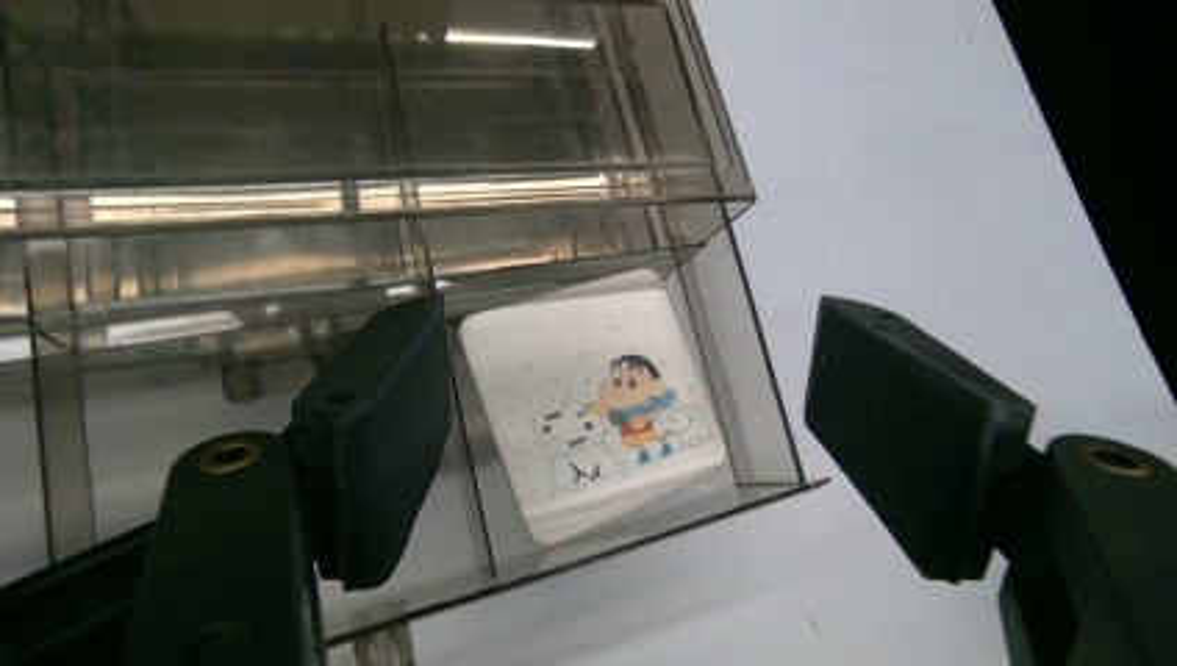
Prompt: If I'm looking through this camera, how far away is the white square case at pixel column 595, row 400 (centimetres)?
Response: 15

